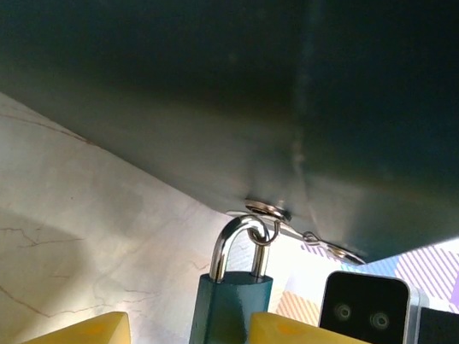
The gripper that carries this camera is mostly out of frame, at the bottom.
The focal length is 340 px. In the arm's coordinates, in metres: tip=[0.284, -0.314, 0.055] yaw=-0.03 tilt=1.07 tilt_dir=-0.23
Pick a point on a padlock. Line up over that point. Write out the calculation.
Padlock: at (230, 295)
Spot straight below the gripper: (90, 281)
Offset right in the image ≈ 0.016 m
Offset up in the image ≈ -0.001 m
Image right, in the arm's axes = (cos(yaw), sin(yaw)) = (cos(-0.03), sin(-0.03)) = (1.000, -0.030)
Image up, in the arm's axes = (-sin(yaw), cos(yaw)) = (0.030, 1.000)
Move = offset right × image right + offset up × image up = 0.016 × (1.000, -0.030) + (-0.001) × (0.030, 1.000) = (0.016, -0.001) m
Target = tip + move = (0.284, -0.314) + (0.016, -0.001) = (0.300, -0.315) m
Length of the move = √(0.016² + (-0.001)²) = 0.016 m
Lined up already (within 0.02 m)? 0.016 < 0.02, so yes
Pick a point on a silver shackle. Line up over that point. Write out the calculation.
Silver shackle: at (241, 223)
Spot straight below the gripper: (90, 281)
Offset right in the image ≈ 0.031 m
Offset up in the image ≈ 0.016 m
Image right, in the arm's axes = (cos(yaw), sin(yaw)) = (cos(-0.03), sin(-0.03)) = (1.000, -0.030)
Image up, in the arm's axes = (-sin(yaw), cos(yaw)) = (0.030, 1.000)
Move = offset right × image right + offset up × image up = 0.031 × (1.000, -0.030) + 0.016 × (0.030, 1.000) = (0.031, 0.015) m
Target = tip + move = (0.284, -0.314) + (0.031, 0.015) = (0.315, -0.299) m
Length of the move = √(0.031² + 0.015²) = 0.034 m
Lined up already (within 0.02 m)? 0.034 ≥ 0.02, so no
